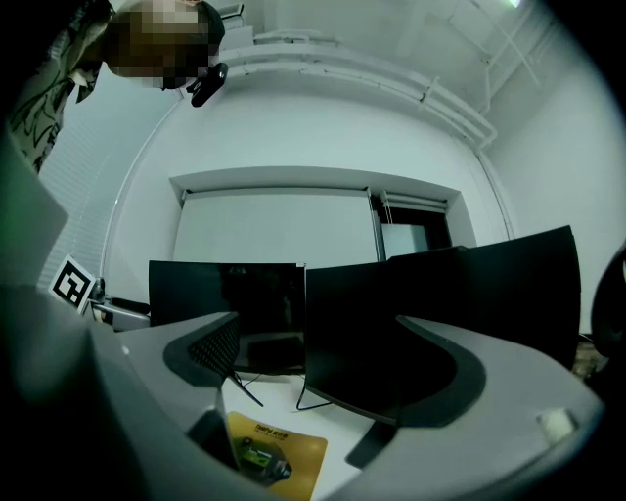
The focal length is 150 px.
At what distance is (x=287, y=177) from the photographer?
0.810m

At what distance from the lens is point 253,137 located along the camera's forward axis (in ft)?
2.548

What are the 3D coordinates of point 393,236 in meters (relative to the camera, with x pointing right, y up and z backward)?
(0.734, 0.094, -1.266)

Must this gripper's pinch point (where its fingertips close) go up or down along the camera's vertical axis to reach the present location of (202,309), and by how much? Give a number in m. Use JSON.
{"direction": "down", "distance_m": 0.149}

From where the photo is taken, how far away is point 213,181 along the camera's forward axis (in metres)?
0.762

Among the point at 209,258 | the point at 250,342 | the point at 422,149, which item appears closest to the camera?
the point at 250,342

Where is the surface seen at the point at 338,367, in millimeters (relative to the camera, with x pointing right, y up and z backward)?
(50, -247, -250)

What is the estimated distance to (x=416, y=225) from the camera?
132.0 centimetres

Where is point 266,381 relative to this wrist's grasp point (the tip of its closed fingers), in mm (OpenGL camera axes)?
(-176, -464, -329)

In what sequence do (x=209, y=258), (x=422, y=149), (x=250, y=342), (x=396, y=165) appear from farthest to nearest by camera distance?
(x=422, y=149)
(x=396, y=165)
(x=209, y=258)
(x=250, y=342)

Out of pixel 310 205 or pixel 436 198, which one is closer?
pixel 310 205

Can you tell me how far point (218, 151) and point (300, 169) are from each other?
0.548 meters

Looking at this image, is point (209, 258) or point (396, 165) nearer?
point (209, 258)

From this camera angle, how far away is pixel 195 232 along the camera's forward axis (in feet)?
2.436

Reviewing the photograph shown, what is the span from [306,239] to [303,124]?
79.8cm

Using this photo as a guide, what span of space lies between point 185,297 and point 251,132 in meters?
1.007

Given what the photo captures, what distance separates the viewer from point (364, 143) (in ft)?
2.775

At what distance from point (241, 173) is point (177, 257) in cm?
63.0

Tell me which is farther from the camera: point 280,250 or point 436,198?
point 436,198

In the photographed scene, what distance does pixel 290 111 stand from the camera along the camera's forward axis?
0.885 metres

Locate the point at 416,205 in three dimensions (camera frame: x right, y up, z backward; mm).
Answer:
(788, 313, -988)

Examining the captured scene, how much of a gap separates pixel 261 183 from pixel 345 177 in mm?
510

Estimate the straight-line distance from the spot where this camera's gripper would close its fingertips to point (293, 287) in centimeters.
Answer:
32.6

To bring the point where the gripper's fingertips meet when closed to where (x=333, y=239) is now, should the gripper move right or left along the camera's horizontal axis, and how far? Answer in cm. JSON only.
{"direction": "right", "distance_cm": 11.2}

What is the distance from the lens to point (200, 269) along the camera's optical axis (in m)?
0.402

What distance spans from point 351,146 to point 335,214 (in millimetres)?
466

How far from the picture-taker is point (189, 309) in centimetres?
37.8
